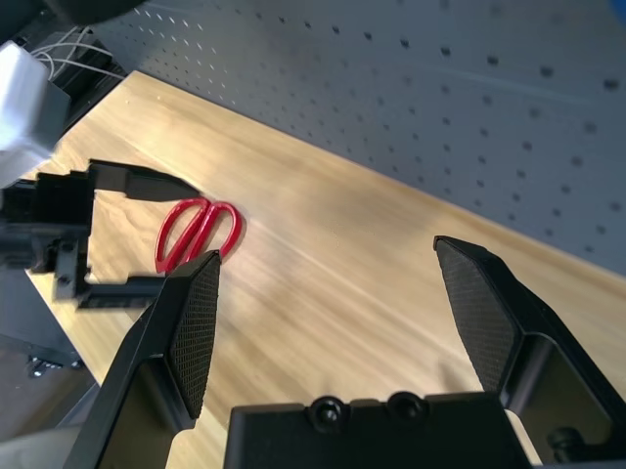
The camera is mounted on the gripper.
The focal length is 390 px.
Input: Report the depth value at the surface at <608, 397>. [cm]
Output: approximately 6.5 centimetres
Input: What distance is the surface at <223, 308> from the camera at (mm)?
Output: approximately 329 millimetres
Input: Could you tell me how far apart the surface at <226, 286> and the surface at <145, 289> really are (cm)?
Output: approximately 8.8 centimetres
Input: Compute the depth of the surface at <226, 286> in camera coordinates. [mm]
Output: approximately 339 millimetres
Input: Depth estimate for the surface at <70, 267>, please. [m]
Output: approximately 0.236 metres
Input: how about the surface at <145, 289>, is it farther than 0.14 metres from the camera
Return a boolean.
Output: true
